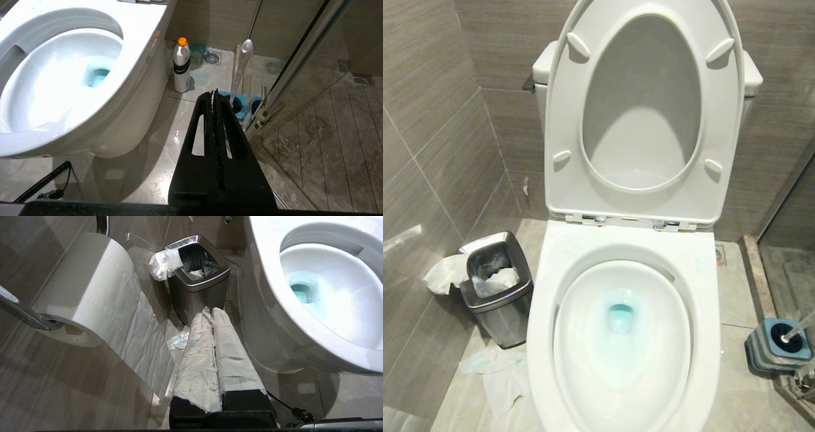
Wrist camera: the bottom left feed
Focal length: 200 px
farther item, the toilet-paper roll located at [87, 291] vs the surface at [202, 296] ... The surface at [202, 296]
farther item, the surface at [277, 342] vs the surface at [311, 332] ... The surface at [277, 342]
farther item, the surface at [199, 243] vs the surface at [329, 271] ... The surface at [199, 243]
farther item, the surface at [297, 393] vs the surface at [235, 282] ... The surface at [235, 282]
